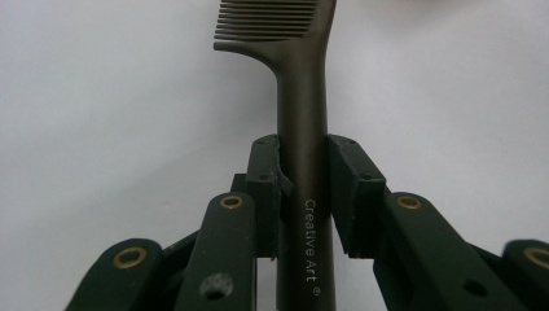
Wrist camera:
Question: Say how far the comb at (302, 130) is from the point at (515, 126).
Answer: It comes to 15.8 centimeters.

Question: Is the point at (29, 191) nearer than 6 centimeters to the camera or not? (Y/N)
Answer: N

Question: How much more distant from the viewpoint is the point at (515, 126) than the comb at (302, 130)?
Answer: Approximately 7.8 centimeters.

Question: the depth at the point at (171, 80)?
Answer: Looks like 16.4 centimeters.

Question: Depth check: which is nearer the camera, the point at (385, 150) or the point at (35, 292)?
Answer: The point at (35, 292) is the nearer one.

